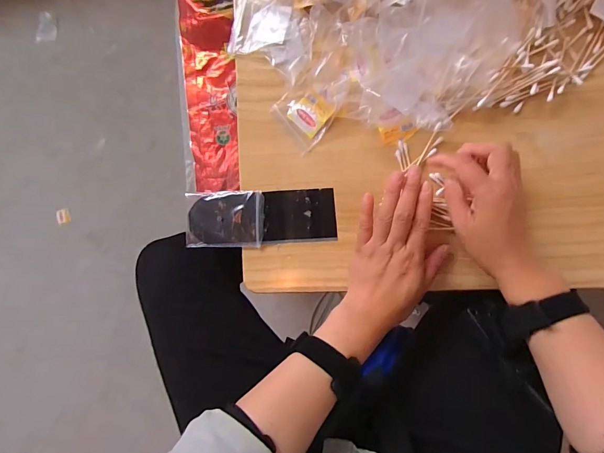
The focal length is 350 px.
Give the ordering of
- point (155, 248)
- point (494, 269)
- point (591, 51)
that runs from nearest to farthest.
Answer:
point (494, 269), point (591, 51), point (155, 248)

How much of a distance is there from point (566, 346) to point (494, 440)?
150 millimetres

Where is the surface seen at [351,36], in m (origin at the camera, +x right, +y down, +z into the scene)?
(0.051, -0.191, 0.352)

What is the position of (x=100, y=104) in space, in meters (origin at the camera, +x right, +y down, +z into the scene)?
(-0.589, -0.360, 1.079)

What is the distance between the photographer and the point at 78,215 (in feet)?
3.678

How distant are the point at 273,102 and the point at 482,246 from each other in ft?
0.910

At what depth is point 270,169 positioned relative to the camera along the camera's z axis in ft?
1.366

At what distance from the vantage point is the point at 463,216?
32.1cm

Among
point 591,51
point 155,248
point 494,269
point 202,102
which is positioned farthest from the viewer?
point 202,102

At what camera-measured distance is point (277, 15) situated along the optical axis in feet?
1.313

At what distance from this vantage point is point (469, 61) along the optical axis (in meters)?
0.350

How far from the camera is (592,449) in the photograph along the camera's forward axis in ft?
0.776

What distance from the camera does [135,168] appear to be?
106.3cm

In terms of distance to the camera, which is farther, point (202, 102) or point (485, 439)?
point (202, 102)

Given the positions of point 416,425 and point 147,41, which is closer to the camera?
point 416,425

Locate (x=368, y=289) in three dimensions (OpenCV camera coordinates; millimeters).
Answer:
(69, 64, 357)

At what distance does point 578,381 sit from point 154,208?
1058mm

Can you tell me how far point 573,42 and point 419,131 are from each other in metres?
0.177

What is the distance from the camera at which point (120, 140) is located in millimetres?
1063

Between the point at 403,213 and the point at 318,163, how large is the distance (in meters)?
0.118

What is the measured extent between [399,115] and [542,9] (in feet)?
0.559

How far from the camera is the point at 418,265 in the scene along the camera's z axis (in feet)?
1.136

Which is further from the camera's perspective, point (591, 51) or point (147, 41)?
point (147, 41)
